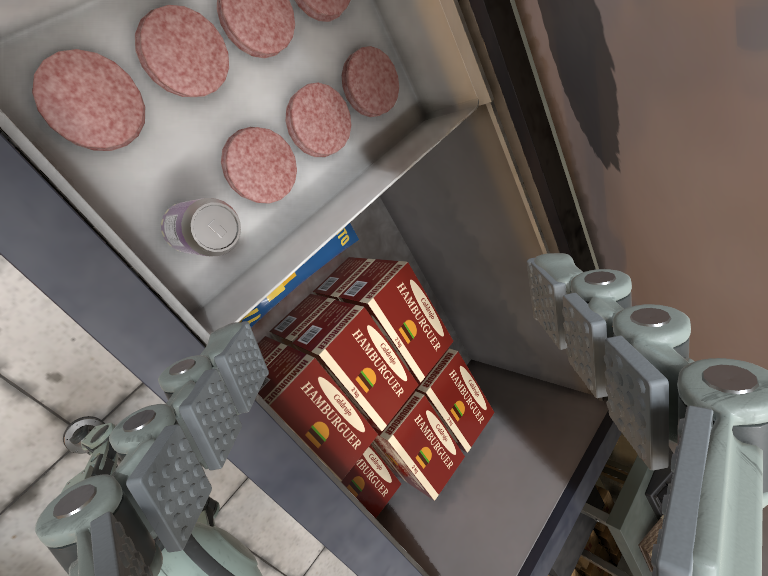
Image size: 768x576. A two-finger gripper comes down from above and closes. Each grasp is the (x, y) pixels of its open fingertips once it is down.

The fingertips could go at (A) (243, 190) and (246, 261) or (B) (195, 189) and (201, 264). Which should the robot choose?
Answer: B

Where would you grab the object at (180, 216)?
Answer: [[202, 189], [208, 264]]

